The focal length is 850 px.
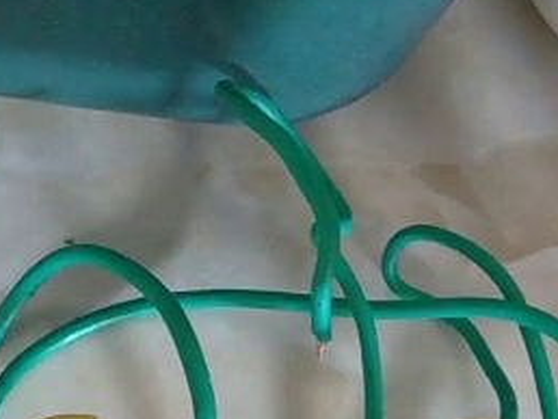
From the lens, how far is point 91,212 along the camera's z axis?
5.83 inches

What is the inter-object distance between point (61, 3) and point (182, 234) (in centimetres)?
5.0

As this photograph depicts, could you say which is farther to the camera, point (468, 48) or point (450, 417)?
point (468, 48)

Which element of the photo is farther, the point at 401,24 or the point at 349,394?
the point at 349,394

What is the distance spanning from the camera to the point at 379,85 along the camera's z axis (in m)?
0.157

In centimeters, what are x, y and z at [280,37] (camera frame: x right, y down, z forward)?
(0.0, -2.4, 12.0)

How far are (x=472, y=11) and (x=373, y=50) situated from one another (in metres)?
0.063

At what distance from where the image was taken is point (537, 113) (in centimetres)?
17.7

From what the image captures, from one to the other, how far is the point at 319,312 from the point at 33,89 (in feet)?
0.198

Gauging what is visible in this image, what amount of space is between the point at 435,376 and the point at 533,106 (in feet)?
0.208

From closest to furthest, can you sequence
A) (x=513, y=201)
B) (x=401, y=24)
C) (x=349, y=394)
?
(x=401, y=24) → (x=349, y=394) → (x=513, y=201)

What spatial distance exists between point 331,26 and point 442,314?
0.059 metres

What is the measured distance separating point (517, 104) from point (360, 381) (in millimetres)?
70

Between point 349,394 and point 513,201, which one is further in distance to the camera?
point 513,201

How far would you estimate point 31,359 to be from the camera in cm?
13.5

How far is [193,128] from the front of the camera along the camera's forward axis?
0.521 feet

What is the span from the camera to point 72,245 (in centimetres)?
14.5

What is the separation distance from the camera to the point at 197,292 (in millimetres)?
145

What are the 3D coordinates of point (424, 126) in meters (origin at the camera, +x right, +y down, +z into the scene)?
(0.029, -0.017, 0.170)

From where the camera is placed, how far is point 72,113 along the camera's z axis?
0.155 metres

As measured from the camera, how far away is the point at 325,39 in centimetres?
12.3

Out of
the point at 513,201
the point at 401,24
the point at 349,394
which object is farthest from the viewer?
the point at 513,201

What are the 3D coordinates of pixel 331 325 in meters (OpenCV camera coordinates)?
(0.009, 0.019, 0.144)
